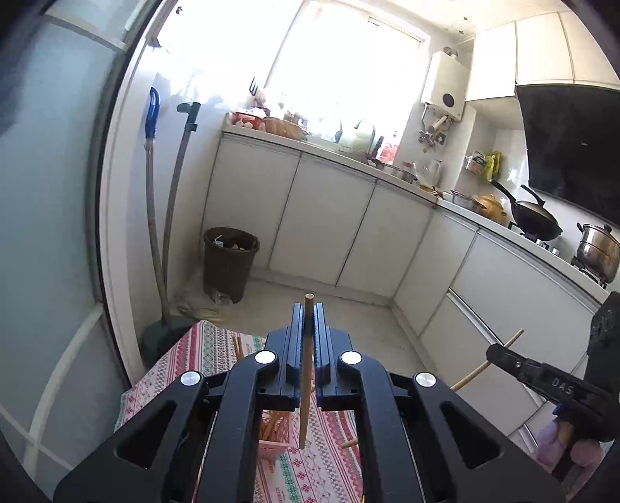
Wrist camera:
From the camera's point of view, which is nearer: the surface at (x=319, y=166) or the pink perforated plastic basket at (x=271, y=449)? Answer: the pink perforated plastic basket at (x=271, y=449)
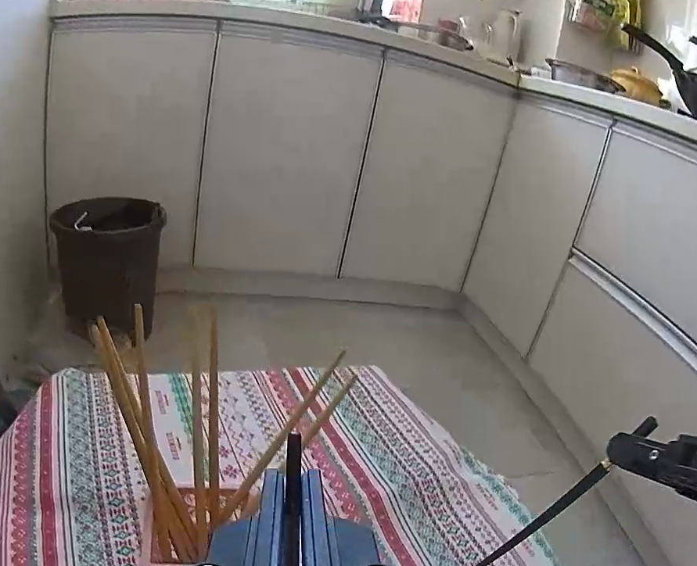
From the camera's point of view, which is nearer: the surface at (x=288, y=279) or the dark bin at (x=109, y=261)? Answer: the dark bin at (x=109, y=261)
